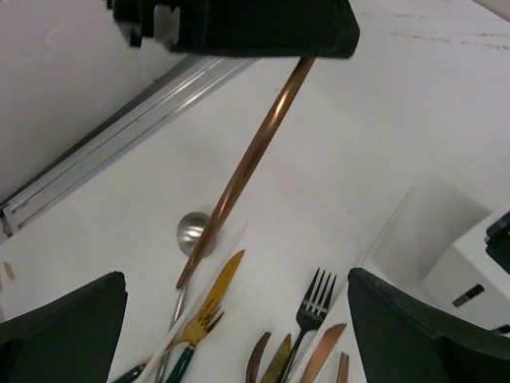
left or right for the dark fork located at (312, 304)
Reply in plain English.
Looks like right.
